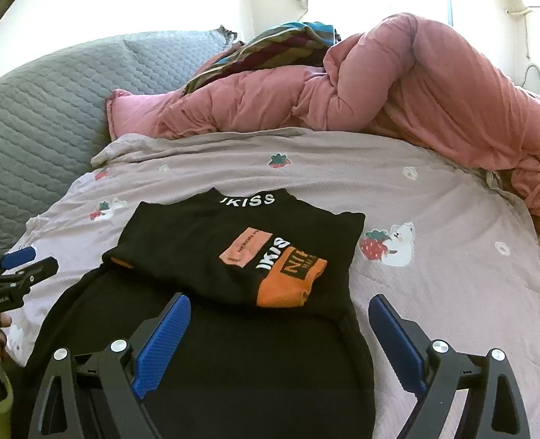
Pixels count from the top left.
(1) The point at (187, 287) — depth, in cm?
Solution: 24.3 cm.
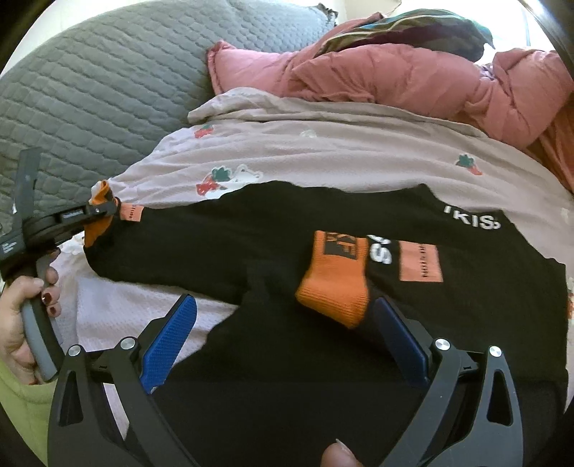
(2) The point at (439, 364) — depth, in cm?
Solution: 5.2 cm.
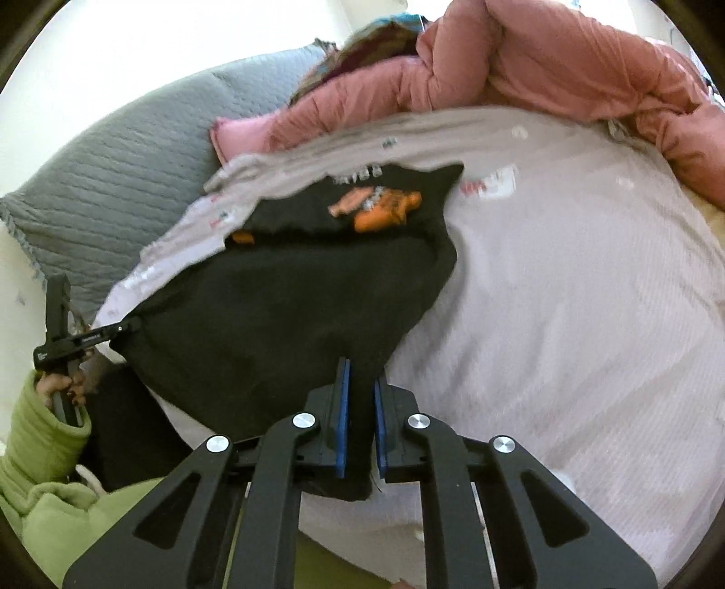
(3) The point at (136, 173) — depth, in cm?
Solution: 65.3 cm.
